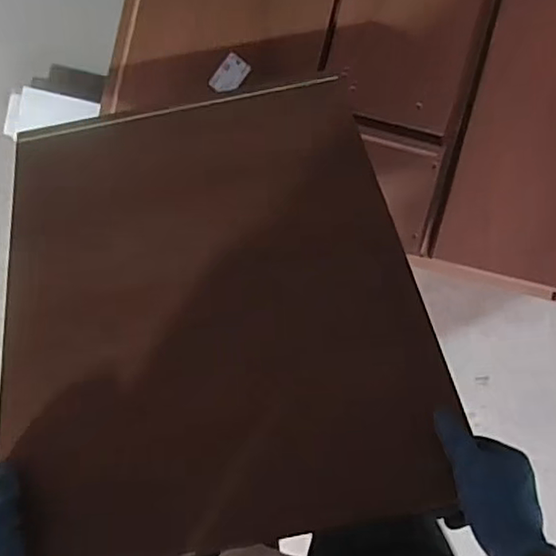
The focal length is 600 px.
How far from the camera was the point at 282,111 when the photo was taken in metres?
0.769

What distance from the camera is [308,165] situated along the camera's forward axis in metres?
0.758

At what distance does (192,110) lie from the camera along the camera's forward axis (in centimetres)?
75.9

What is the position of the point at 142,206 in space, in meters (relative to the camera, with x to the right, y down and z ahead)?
(-0.166, -0.087, 0.725)

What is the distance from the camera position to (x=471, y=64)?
97.0cm

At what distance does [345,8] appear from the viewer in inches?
37.88

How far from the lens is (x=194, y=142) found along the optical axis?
759 millimetres

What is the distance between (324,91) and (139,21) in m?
0.377

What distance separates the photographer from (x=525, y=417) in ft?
4.384

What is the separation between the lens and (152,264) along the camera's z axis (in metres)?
0.704

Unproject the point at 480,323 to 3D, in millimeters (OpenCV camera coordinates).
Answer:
(433, 96, 1302)

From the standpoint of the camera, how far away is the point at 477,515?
517mm

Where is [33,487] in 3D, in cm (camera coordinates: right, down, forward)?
(-22.2, 19.0, 53.6)
